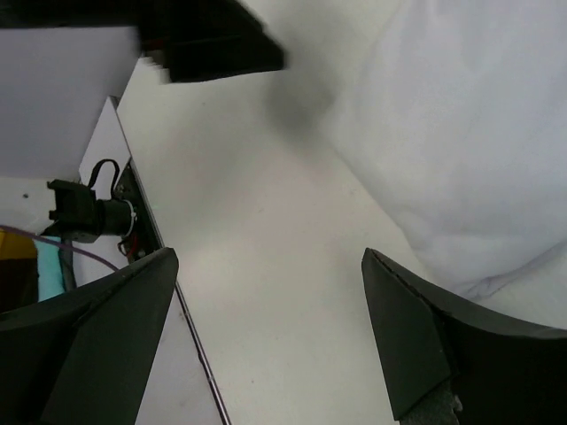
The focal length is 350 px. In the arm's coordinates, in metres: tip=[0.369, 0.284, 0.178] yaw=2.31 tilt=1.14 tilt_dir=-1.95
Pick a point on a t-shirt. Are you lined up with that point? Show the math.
T-shirt: at (469, 133)
Where the gripper would land if lowered vertically: (423, 250)
Offset right in the image ≈ 0.042 m
Offset up in the image ≈ 0.081 m
Image right, in the arm's axes = (cos(yaw), sin(yaw)) = (cos(2.31), sin(2.31)) = (-0.674, 0.739)
Image up, in the arm's axes = (-sin(yaw), cos(yaw)) = (-0.739, -0.674)
Move = offset right · image right + offset up · image up = 0.042 · (-0.674, 0.739) + 0.081 · (-0.739, -0.674) = (-0.088, -0.024) m
New position = tip + move = (0.369, 0.284) + (-0.088, -0.024) = (0.281, 0.260) m
Distance to move = √((-0.088)² + (-0.024)²) = 0.091 m
Lined up (within 0.02 m)? 0.091 ≥ 0.02, so no
